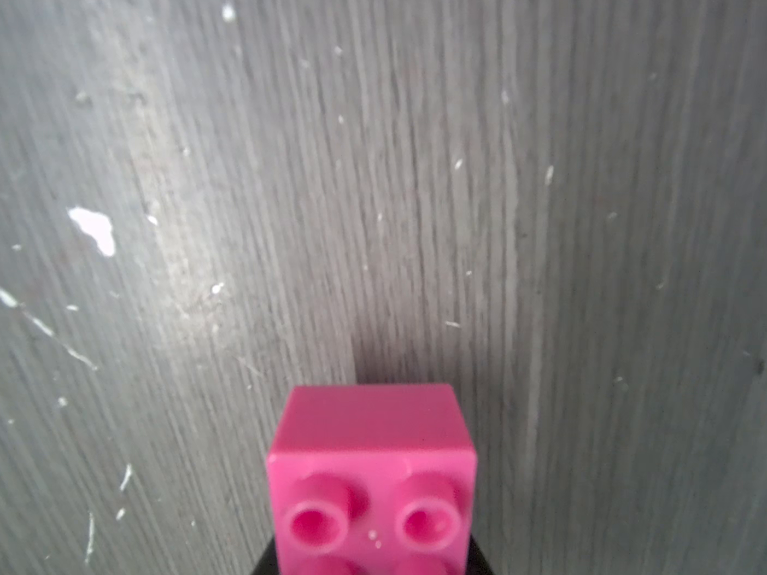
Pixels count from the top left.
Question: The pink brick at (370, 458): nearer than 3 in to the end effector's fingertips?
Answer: yep

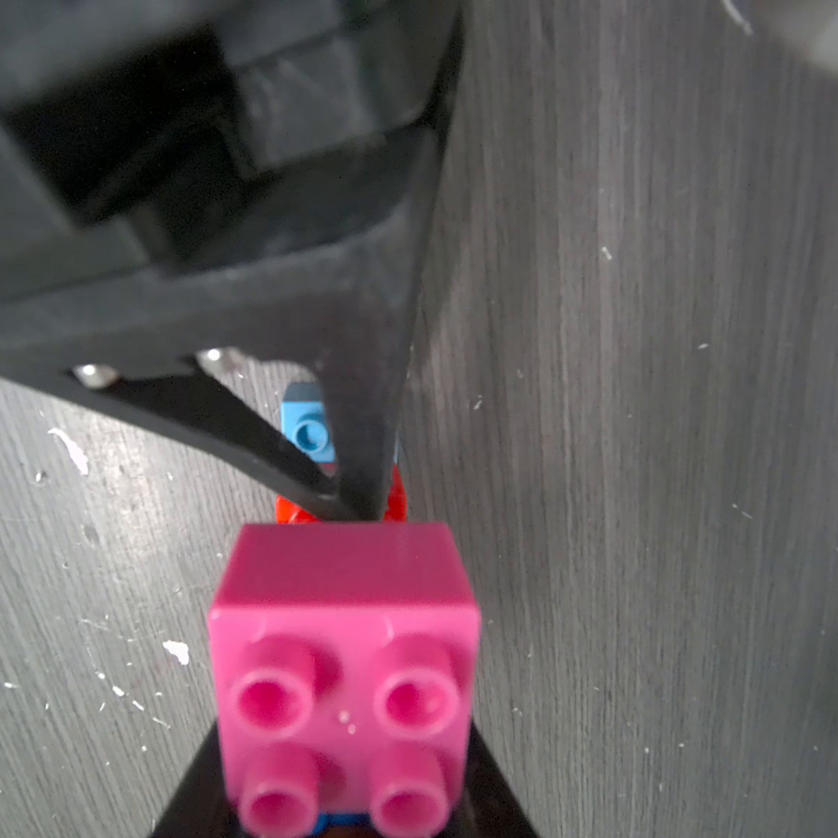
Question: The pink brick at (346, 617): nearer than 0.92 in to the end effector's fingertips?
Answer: nope

